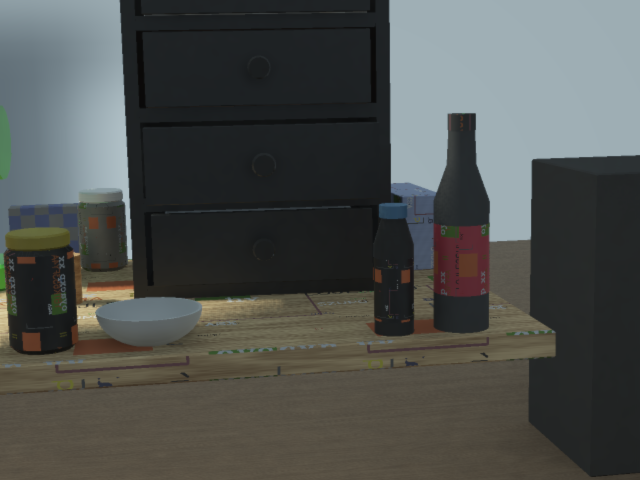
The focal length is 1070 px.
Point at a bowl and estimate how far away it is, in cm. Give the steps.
Position in the image: (149, 328)
Endpoints: (98, 322), (196, 322)
Size in pixels = 196 - 98 = 98 px
True size ~ 9.9 cm
Depth = focal length * true size / size in pixels = 1070 * 9.9 / 98 = 108.1 cm
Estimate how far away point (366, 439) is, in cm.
295.3
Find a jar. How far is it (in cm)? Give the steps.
Position in the image: (102, 229)
Endpoints: (100, 188), (104, 271)
Size in pixels = sqrt((104 - 100)**2 + (271 - 188)**2) = 83 px
True size ~ 11.7 cm
Depth = focal length * true size / size in pixels = 1070 * 11.7 / 83 = 150.8 cm
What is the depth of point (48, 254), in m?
1.063
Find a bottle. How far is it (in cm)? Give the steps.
Position in the image: (461, 235)
Endpoints: (461, 113), (461, 332)
Size in pixels = 332 - 113 = 219 px
True size ~ 23.1 cm
Depth = focal length * true size / size in pixels = 1070 * 23.1 / 219 = 112.9 cm
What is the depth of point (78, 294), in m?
1.308
